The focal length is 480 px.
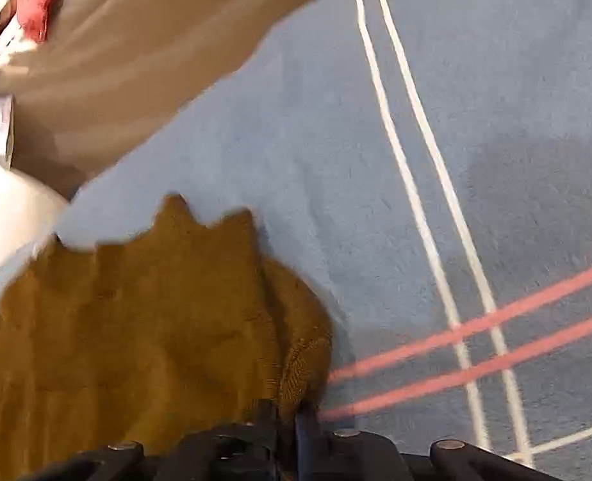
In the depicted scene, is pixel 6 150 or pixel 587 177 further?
pixel 6 150

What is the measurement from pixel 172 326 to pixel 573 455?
18.2 cm

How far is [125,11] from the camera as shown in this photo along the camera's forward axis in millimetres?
849

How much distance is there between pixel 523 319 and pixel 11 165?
4.108ft

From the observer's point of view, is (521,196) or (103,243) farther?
(103,243)

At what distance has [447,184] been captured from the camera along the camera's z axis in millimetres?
181

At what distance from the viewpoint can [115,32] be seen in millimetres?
886

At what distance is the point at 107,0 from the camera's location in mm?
814

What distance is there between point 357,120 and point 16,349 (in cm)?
29.1

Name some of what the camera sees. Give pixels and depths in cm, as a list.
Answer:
- blue blanket [571, 88]: 15.4 cm

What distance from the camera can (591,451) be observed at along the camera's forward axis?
123 mm

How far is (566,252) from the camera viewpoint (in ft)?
0.479

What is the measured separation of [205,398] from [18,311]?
237 millimetres

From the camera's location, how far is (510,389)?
14.6cm

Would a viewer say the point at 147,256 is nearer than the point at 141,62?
Yes

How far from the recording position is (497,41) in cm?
18.0

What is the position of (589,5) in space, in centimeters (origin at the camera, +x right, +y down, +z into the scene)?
(11.9, -10.0, 15.2)

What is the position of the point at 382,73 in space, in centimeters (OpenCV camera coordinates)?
(4.1, -8.0, 21.6)
